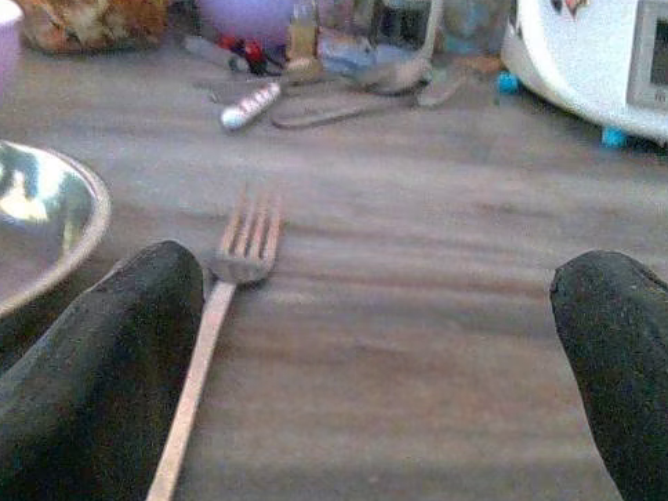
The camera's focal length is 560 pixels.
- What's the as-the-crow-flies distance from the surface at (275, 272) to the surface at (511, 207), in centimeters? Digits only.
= 14.1
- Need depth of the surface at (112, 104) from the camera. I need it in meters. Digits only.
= 0.348
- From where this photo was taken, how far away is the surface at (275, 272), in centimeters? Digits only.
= 21.3
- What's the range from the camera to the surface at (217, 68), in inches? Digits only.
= 17.3
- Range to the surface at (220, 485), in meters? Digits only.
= 0.136
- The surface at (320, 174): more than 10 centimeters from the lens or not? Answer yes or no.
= Yes
